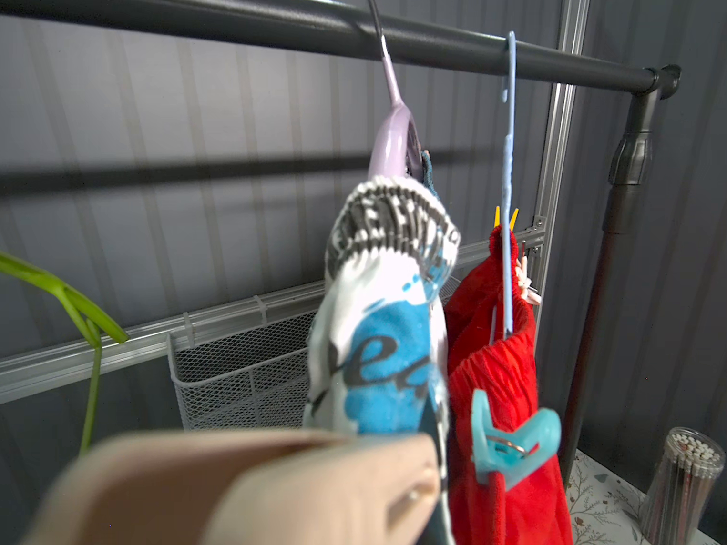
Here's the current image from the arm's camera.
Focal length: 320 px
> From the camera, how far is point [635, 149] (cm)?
33.8
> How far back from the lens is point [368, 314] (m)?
0.078
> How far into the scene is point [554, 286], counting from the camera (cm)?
77.6
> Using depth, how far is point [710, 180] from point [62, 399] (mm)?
945
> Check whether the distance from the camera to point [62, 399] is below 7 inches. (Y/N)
N
